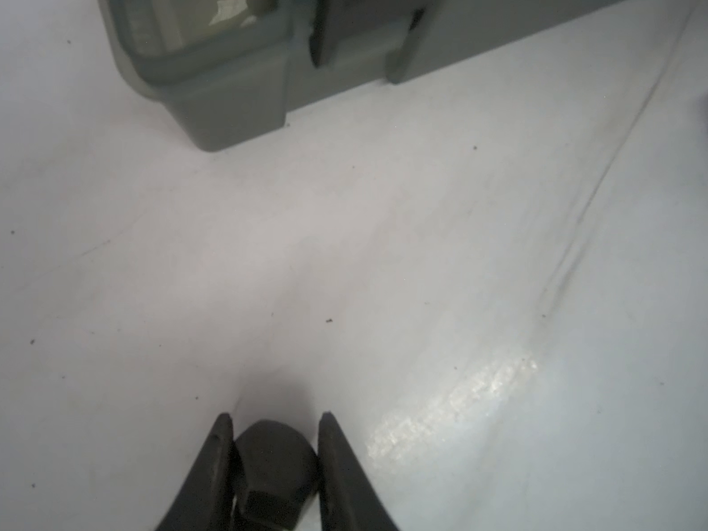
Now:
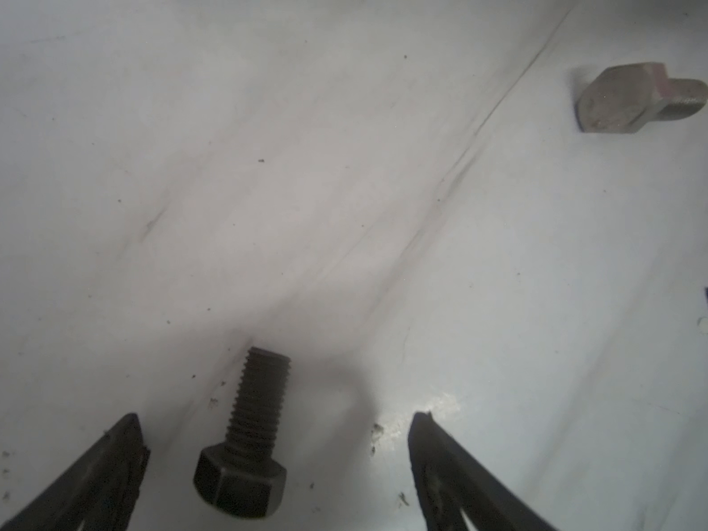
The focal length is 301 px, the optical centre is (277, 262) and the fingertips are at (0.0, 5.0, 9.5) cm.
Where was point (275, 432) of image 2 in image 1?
out of view
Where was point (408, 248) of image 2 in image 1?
[514, 381]
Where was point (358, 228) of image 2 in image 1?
[451, 372]
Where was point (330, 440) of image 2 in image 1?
out of view
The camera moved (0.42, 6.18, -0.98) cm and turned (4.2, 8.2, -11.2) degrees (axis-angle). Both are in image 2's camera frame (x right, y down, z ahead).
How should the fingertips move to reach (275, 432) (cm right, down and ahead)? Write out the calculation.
Same point in image 1: out of view, so can't triangulate
Depth ≈ 9.0 cm
Right of the camera ≈ -0.1 cm
Down from the camera ≈ 4.8 cm
Offset = (right, down, depth) − fingertips = (-0.1, 4.8, 9.0) − (0.0, 5.0, 9.5) = (-0.1, -0.2, -0.5) cm
Between the fingers? yes
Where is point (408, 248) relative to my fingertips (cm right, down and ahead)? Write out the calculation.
Same point in image 1: (514, 381)
Lens distortion: small
Corrected for the turn = (514, 381) rotated by (-4.2, -8.2, 11.2) degrees = (431, 433)
Shift in y = 433 − 248 = 185 px
Pixels from centre = 433 − 262 = 171 px
Depth = (focal length × move down − pixels from centre × move ahead) / shift = (301 × 6.18 − 171 × (-0.98)) / 185 = (1860.18 − (-167.58)) / 185 = 2027.76 / 185 = 11.0 cm
Right of the camera = (x − centre x) × depth / focal length = (408 − 277) × 11.0 / 301 = 4.8 cm
Down from the camera = (y − centre y) × depth / focal length = (248 − 262) × 11.0 / 301 = -0.5 cm
Offset = (right, down, depth) − fingertips = (4.8, -0.5, 11.0) − (0.0, 5.0, 9.5) = (4.8, -5.5, 1.5) cm
Between the fingers? no
